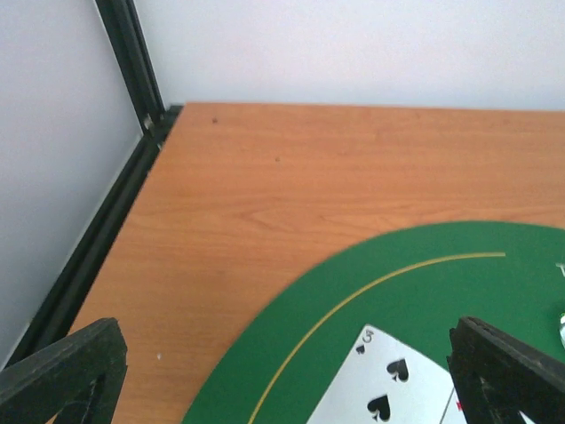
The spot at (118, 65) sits 0.420 m from the camera.
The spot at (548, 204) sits 0.316 m from the camera.
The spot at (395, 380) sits 0.207 m from the camera.
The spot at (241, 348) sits 0.224 m from the camera.
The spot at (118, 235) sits 0.297 m from the camera.
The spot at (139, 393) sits 0.208 m from the camera.
